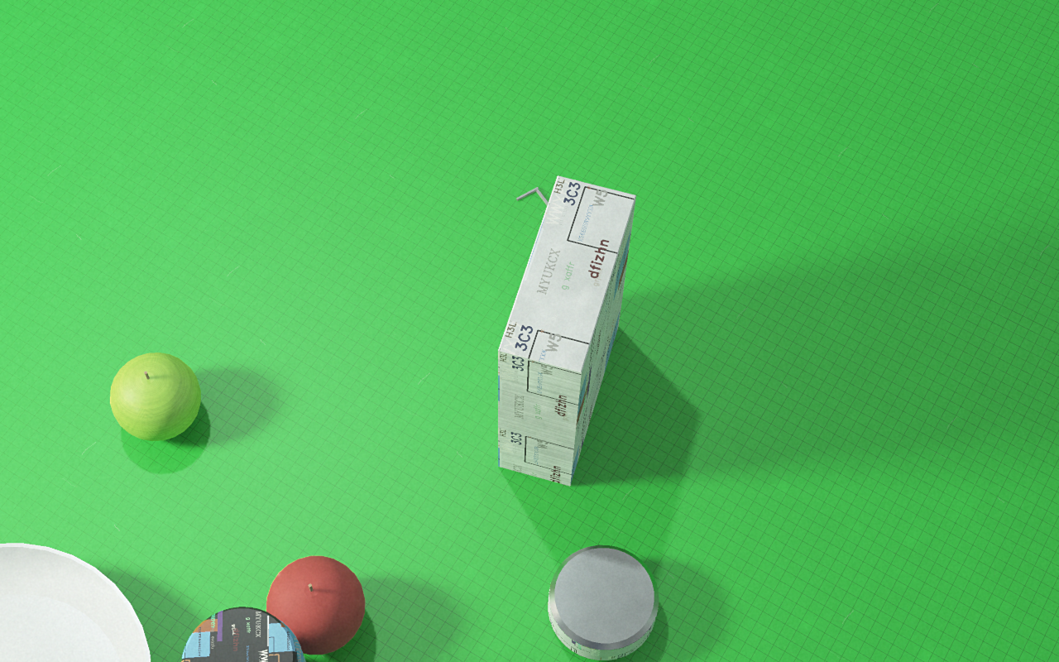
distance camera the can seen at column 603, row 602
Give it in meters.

1.25

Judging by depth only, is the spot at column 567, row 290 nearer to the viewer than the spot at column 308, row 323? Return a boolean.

True

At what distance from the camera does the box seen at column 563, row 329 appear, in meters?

1.17

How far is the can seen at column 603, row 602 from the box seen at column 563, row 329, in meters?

0.23

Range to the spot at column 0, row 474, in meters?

1.33

